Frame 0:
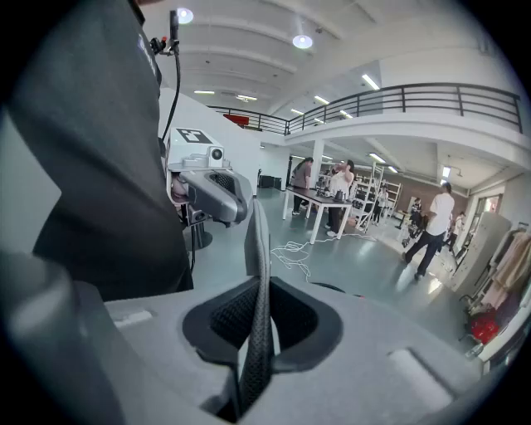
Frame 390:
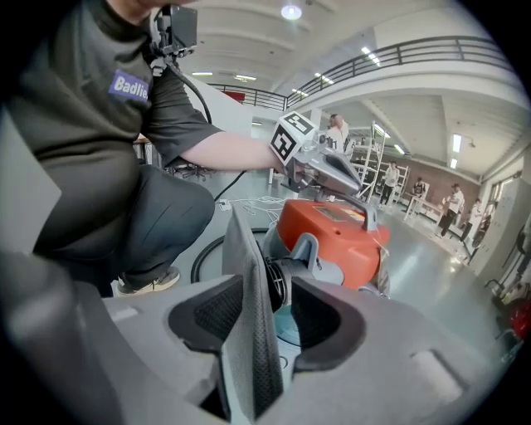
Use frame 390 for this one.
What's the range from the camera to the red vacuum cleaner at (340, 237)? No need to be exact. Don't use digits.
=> Thirteen centimetres
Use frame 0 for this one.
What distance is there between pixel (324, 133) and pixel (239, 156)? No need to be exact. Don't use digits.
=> Two hundred sixty-five centimetres
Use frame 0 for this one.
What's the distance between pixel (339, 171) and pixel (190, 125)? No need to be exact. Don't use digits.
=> Three hundred sixty-three centimetres
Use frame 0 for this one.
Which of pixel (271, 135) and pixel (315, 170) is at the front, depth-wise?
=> Pixel (315, 170)
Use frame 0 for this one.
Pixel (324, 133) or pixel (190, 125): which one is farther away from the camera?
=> Pixel (324, 133)
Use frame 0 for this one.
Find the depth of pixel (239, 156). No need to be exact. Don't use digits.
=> Three hundred fifty-five centimetres
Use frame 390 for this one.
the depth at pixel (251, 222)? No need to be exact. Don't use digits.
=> Ninety-three centimetres
